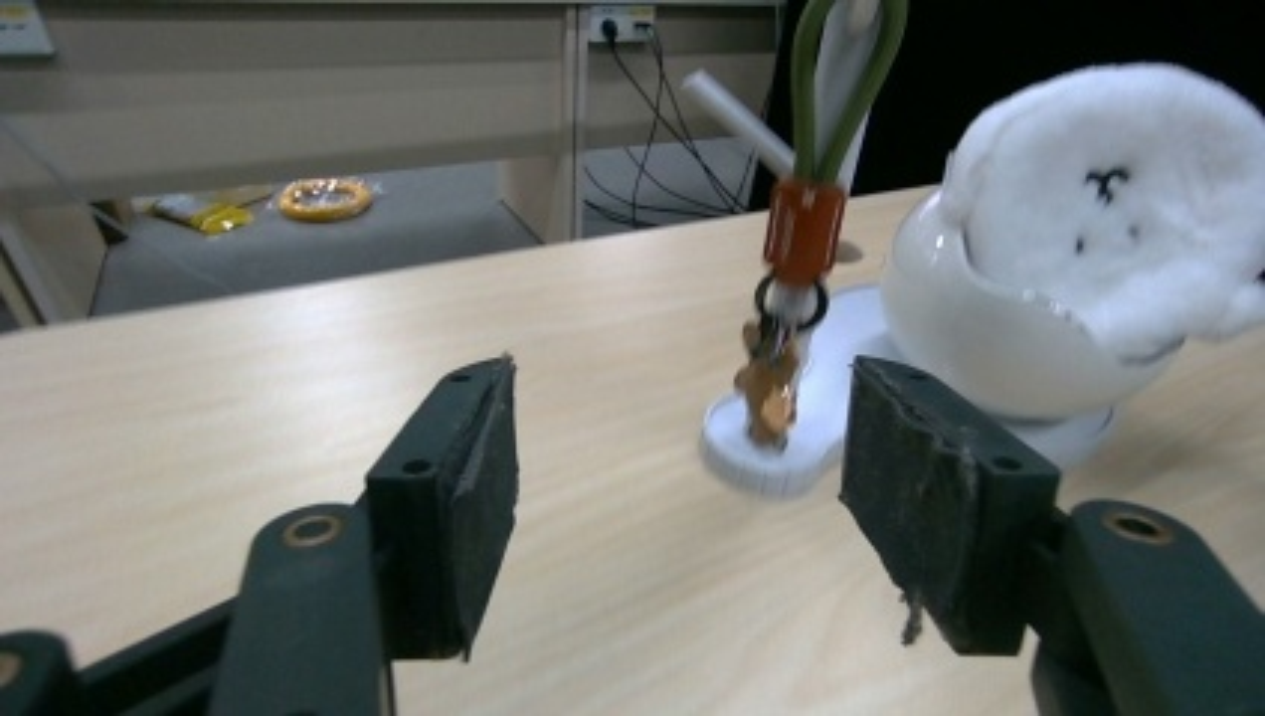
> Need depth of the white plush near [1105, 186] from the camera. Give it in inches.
11.2 in from the camera.
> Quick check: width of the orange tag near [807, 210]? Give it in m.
Just about 0.025 m.
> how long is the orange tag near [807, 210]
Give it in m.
I'd guess 0.037 m.
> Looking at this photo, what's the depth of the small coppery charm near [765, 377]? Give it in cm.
About 26.7 cm.
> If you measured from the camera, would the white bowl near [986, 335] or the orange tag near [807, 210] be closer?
The closer one is the orange tag.
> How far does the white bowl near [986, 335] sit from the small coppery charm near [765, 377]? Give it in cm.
Close to 10.0 cm.
